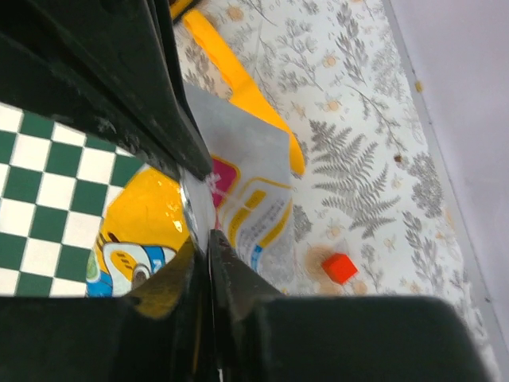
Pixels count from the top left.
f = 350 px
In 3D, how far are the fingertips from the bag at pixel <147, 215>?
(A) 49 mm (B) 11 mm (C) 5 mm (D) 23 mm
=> (A) 49 mm
